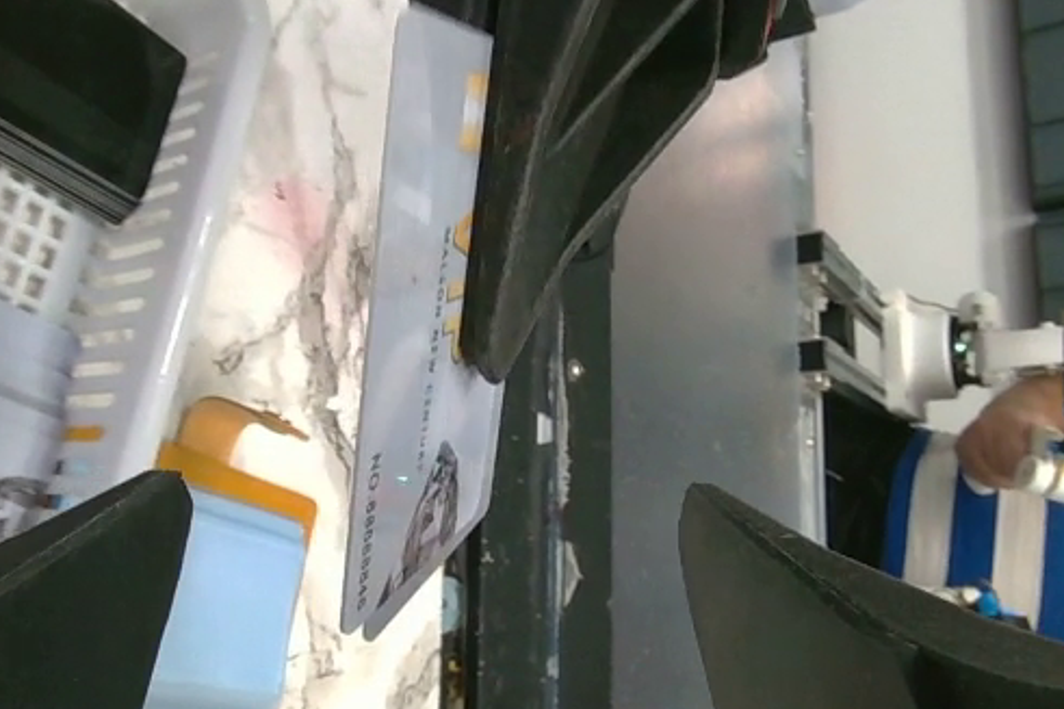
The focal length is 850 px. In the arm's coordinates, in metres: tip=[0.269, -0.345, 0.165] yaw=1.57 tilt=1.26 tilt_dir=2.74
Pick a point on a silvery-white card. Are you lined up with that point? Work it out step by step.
Silvery-white card: pixel (427, 413)
Spot straight below the gripper: (424, 507)
Offset right in the image ≈ -0.012 m
Offset up in the image ≈ 0.014 m
Image right, in the arm's axes = (cos(yaw), sin(yaw)) = (cos(1.57), sin(1.57)) = (0.001, 1.000)
Image up, in the arm's axes = (-sin(yaw), cos(yaw)) = (-1.000, 0.001)
Move = offset right × image right + offset up × image up = -0.012 × (0.001, 1.000) + 0.014 × (-1.000, 0.001) = (-0.014, -0.012) m
New position = tip + move = (0.269, -0.345) + (-0.014, -0.012) = (0.255, -0.357) m
Distance to move = √((-0.014)² + (-0.012)²) = 0.018 m
Lined up (within 0.02 m)? 0.018 < 0.02, so yes
